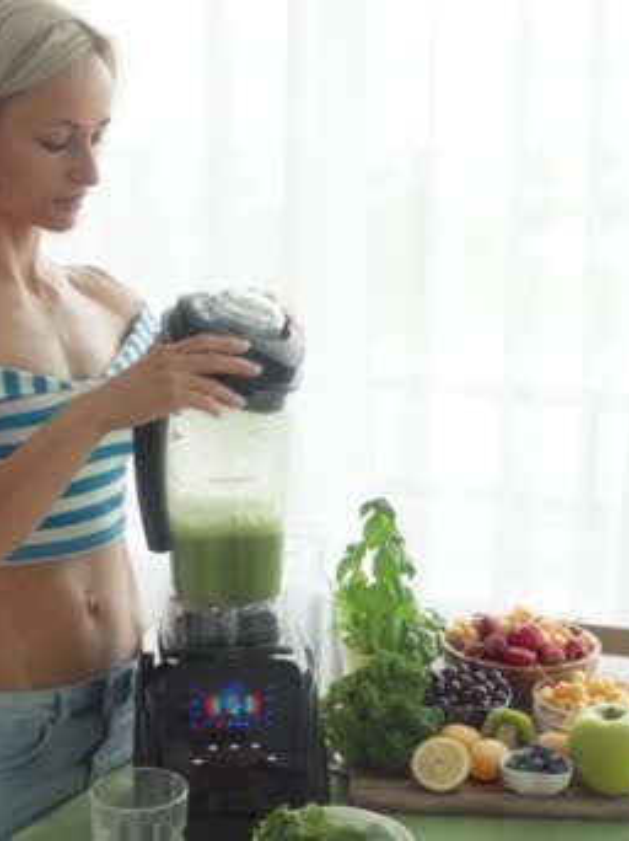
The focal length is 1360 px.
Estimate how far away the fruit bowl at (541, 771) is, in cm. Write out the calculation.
Opposite edges: (500, 771), (572, 771)
Actual size ≈ 7.5 cm
Apparent size = 572 - 500 = 72 px
Depth = focal length * actual size / apparent size = 1360 * 7.5 / 72 = 141.7 cm
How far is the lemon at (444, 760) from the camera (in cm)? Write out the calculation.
Opposite edges: (409, 763), (471, 763)
Actual size ≈ 6.4 cm
Apparent size = 471 - 409 = 62 px
Depth = focal length * actual size / apparent size = 1360 * 6.4 / 62 = 140.4 cm
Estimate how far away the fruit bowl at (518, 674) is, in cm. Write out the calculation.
Opposite edges: (444, 658), (600, 653)
Actual size ≈ 18.4 cm
Apparent size = sqrt((600 - 444)^2 + (658 - 653)^2) = 156 px
Depth = focal length * actual size / apparent size = 1360 * 18.4 / 156 = 160.4 cm
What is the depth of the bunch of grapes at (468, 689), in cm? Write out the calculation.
Opposite edges: (425, 691), (512, 693)
Actual size ≈ 9.8 cm
Apparent size = sqrt((512 - 425)^2 + (693 - 691)^2) = 87 px
Depth = focal length * actual size / apparent size = 1360 * 9.8 / 87 = 153.2 cm
